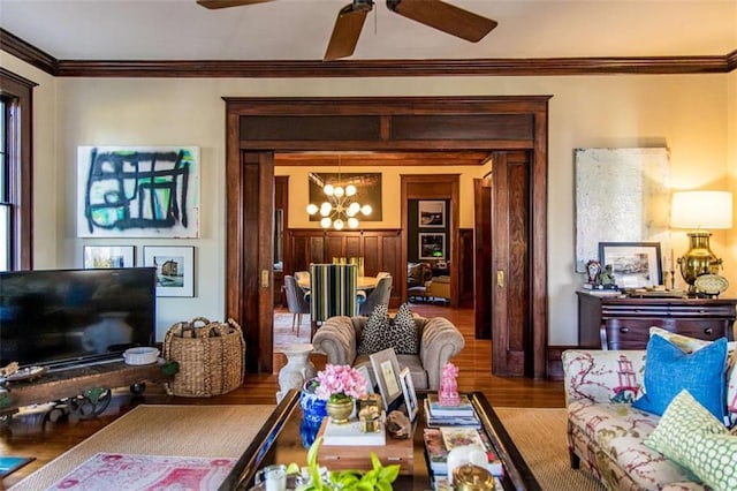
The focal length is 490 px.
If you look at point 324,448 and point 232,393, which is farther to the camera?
point 232,393

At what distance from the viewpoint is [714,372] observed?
2.13 m

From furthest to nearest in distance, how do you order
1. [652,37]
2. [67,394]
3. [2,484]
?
1. [652,37]
2. [67,394]
3. [2,484]

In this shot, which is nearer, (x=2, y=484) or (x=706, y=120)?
(x=2, y=484)

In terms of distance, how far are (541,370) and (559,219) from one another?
4.62ft

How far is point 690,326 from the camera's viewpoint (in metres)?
3.92

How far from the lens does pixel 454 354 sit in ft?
11.1

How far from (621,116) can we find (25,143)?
17.5ft

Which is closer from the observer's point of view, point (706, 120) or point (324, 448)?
point (324, 448)

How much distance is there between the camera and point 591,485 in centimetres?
255

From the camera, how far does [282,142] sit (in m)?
4.63

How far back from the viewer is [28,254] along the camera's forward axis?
4324 millimetres

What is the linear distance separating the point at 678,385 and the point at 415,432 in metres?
1.19

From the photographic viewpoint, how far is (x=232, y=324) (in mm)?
4414

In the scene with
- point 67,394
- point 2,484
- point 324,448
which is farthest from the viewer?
point 67,394

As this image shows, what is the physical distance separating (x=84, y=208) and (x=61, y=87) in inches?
46.2

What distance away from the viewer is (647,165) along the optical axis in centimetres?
447

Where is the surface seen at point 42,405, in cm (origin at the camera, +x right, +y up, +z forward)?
(-239, -117, 359)

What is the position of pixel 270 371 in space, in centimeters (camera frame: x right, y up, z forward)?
(-95, -121, 473)

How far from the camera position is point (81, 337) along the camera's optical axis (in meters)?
3.75

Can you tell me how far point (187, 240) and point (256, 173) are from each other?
35.8 inches

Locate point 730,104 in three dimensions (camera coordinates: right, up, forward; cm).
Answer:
(329, 128, 446)

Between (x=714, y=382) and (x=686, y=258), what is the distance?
243 cm
